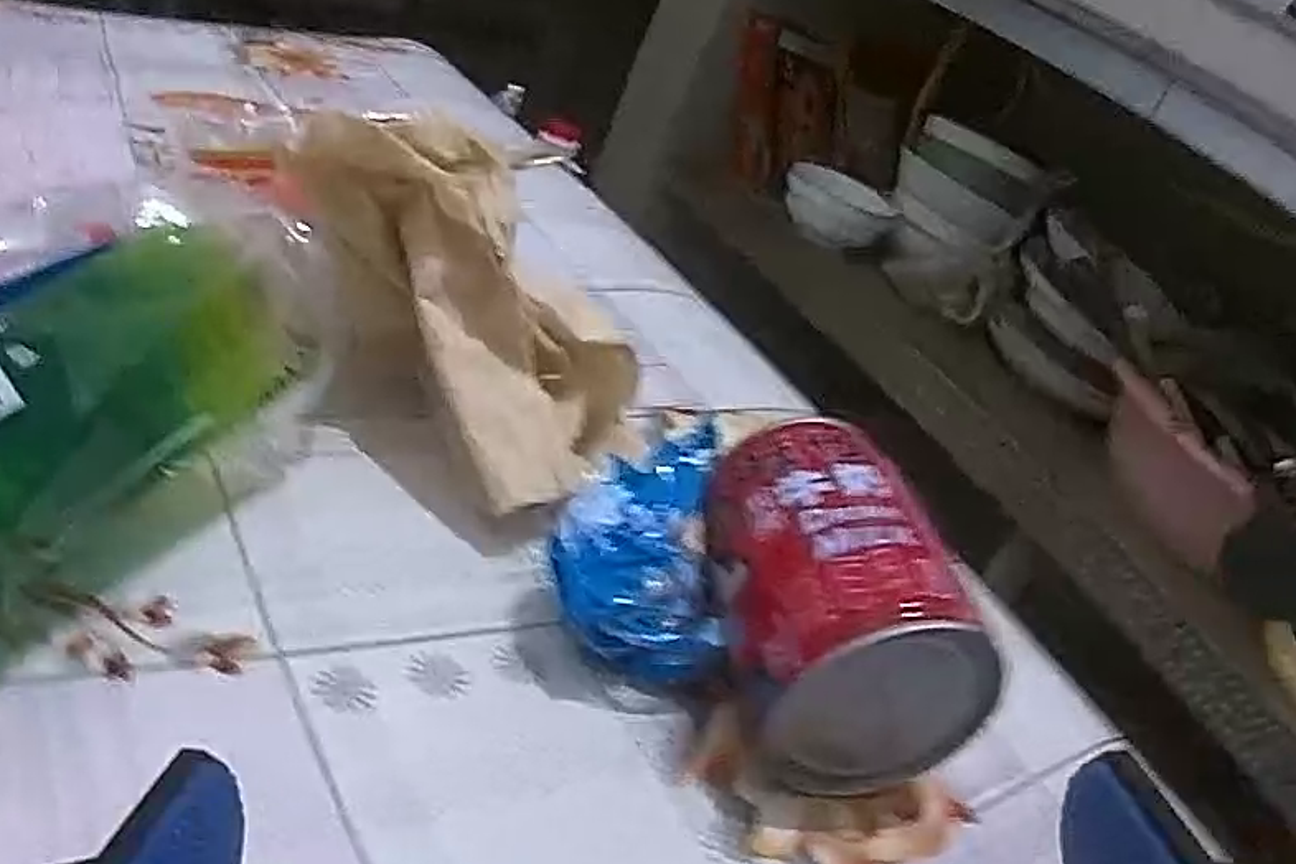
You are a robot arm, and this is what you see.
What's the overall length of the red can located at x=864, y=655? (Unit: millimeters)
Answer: 104
